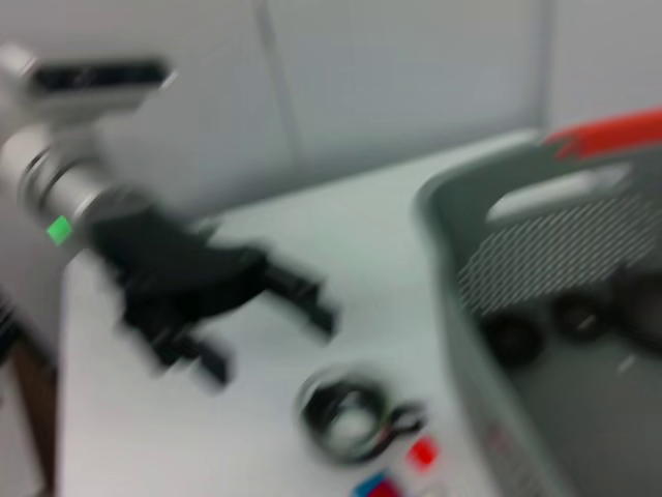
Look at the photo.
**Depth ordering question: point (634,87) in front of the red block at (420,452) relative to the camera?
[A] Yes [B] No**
B

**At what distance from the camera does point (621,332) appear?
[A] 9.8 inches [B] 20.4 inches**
B

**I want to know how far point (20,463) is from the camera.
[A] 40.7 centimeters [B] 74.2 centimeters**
B

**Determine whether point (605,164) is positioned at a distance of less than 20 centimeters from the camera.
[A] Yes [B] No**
B

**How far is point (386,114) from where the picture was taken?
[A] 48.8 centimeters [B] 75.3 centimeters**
B

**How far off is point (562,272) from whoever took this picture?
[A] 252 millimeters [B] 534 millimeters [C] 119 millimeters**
B

